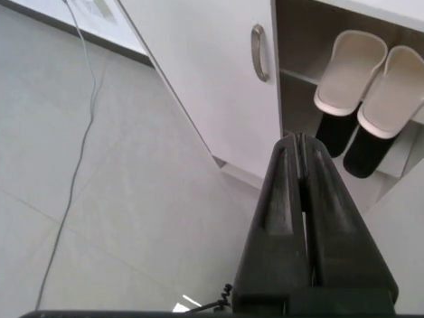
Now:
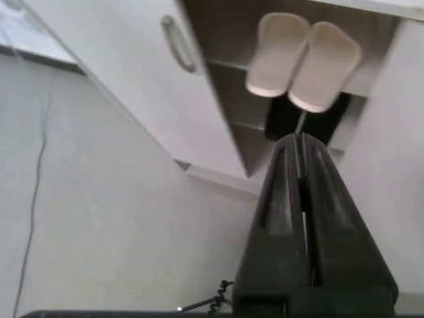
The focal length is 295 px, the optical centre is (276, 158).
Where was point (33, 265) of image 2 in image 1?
[66, 238]
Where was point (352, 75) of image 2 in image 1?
[423, 104]
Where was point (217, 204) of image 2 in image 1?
[248, 207]
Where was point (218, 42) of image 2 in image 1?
[289, 52]
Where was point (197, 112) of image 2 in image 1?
[256, 119]
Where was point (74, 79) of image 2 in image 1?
[128, 63]
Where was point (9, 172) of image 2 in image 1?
[56, 145]
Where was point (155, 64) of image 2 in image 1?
[229, 68]
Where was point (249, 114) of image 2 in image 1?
[300, 124]
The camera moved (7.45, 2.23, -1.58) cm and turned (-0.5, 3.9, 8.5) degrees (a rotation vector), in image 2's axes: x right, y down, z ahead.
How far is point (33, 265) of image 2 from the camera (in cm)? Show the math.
Match in image 1: (66, 238)
Lens distortion: small
With the camera's turn undone = (66, 238) rotated by (0.5, -3.9, -8.5) degrees = (50, 272)
Disparity in x = 50 − 33 = 17 px
Pixels from centre = 50 − 276 = -226 px
Depth = (focal length × move right − pixels from centre × move ahead) / disparity = (295 × 7.45 − (-226) × (-1.58)) / 17 = (2197.75 − 357.08) / 17 = 1840.67 / 17 = 108.3 cm
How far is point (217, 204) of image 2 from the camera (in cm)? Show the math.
Match in image 1: (248, 207)
Lens distortion: small
With the camera's turn undone = (248, 207) rotated by (0.5, -3.9, -8.5) degrees = (235, 210)
Disparity in x = 235 − 217 = 18 px
Pixels from centre = 235 − 276 = -41 px
Depth = (focal length × move right − pixels from centre × move ahead) / disparity = (295 × 7.45 − (-41) × (-1.58)) / 18 = (2197.75 − 64.78) / 18 = 2132.97 / 18 = 118.5 cm
